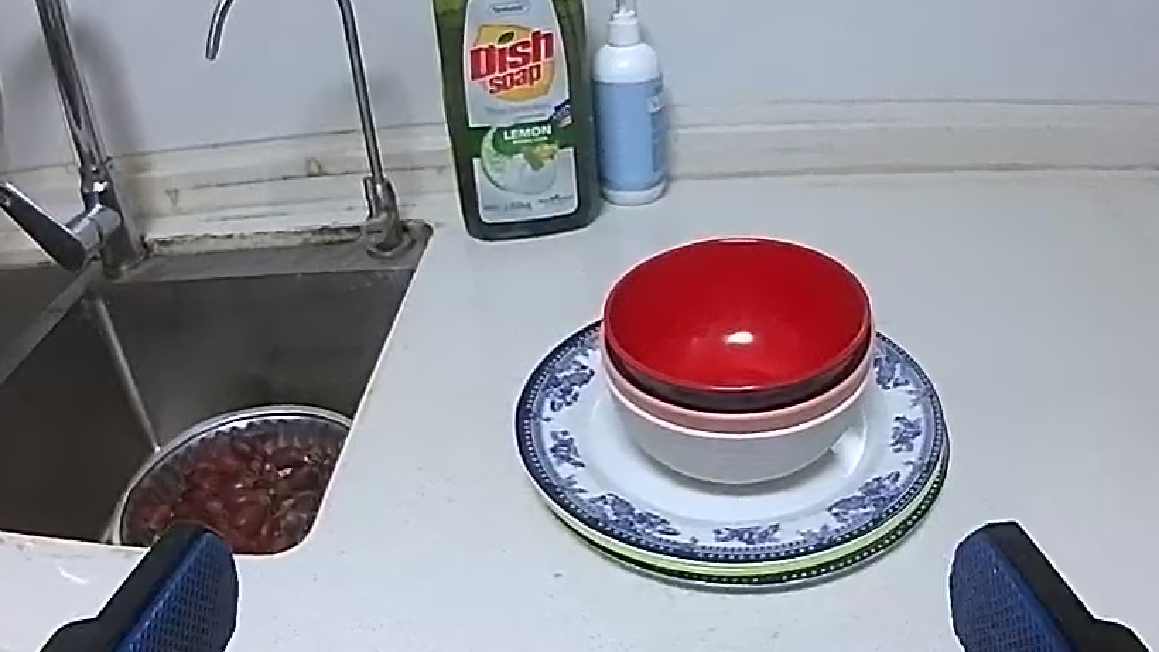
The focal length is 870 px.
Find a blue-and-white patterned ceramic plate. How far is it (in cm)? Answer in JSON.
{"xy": [834, 509], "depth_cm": 37.1}
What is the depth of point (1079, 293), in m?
0.556
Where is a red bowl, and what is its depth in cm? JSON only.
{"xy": [717, 324], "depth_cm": 43.9}
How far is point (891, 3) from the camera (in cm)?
70.1
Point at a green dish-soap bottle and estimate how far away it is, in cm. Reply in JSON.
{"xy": [513, 37], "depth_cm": 60.6}
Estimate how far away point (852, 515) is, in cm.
36.4
